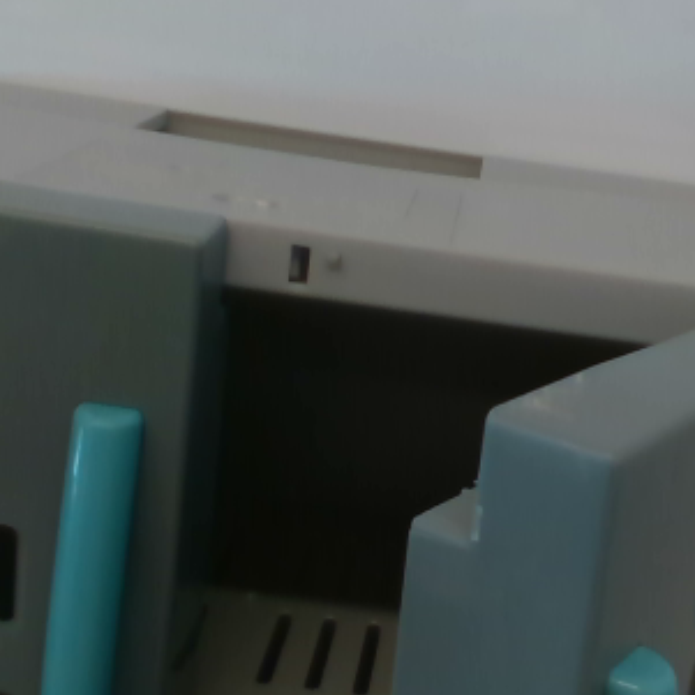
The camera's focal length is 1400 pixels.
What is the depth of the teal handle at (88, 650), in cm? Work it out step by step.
Physical size: about 1.8 cm
Endpoints: (46, 646), (114, 653)
Size in pixels = sqrt((114 - 46)^2 + (653 - 646)^2) = 68 px
Depth = focal length * physical size / size in pixels = 1400 * 1.8 / 68 = 37.1 cm
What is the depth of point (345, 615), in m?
0.550
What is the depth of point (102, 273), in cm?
36.8
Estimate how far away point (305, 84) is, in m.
0.587
